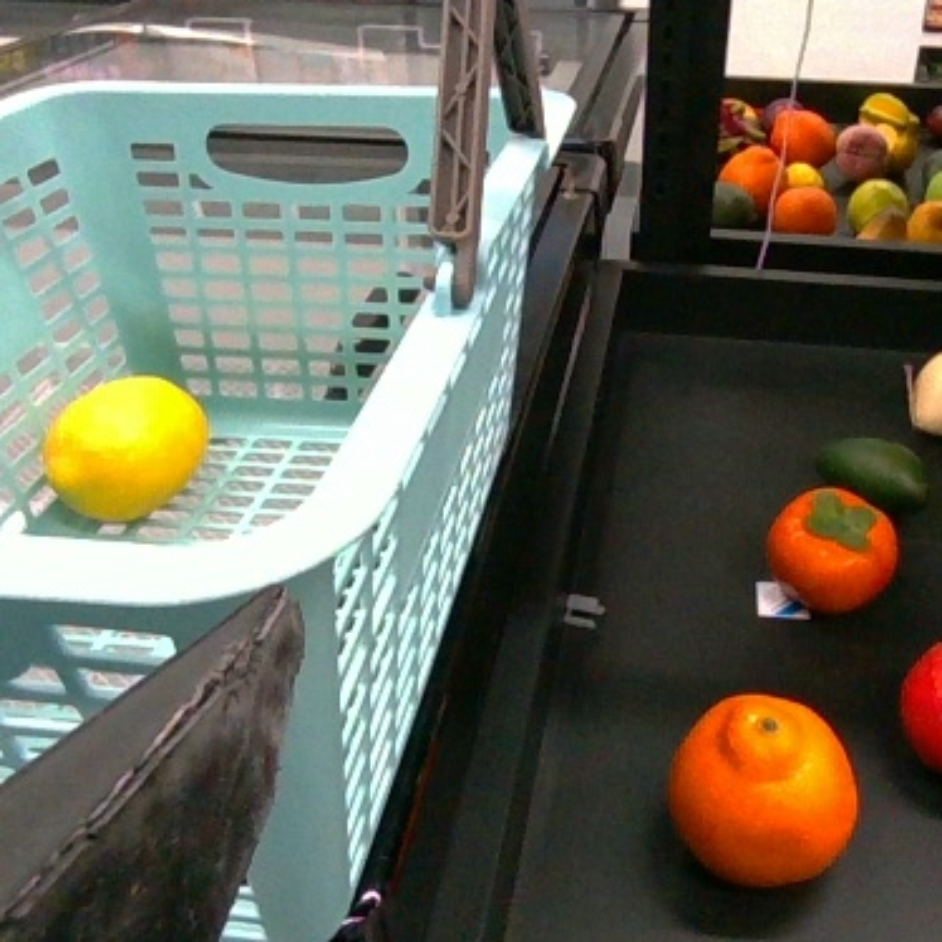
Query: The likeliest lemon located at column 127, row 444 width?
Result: ~7.4 cm
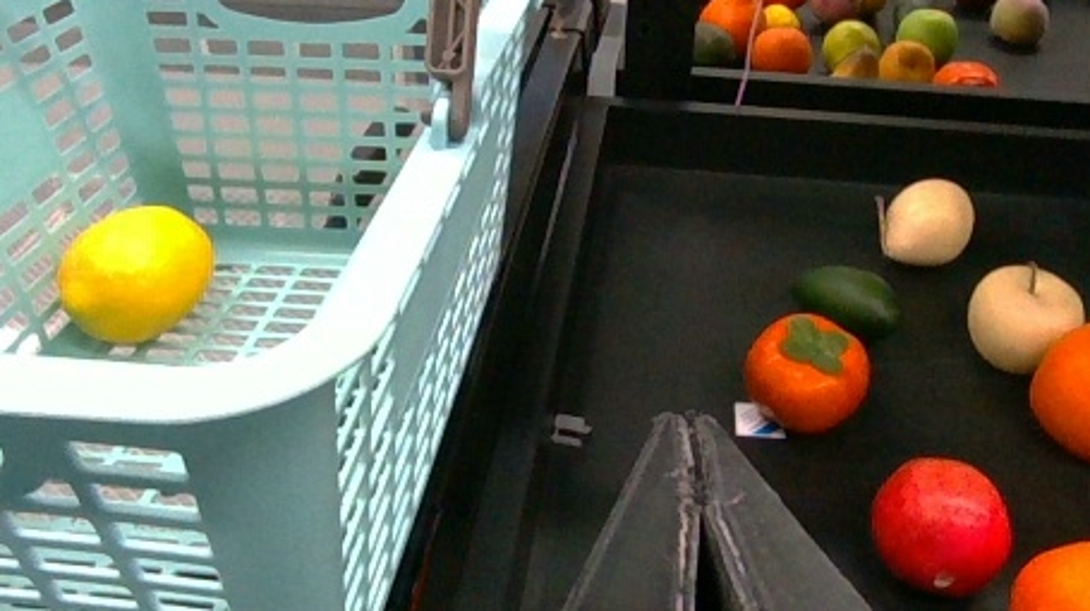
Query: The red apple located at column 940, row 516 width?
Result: ~7.7 cm
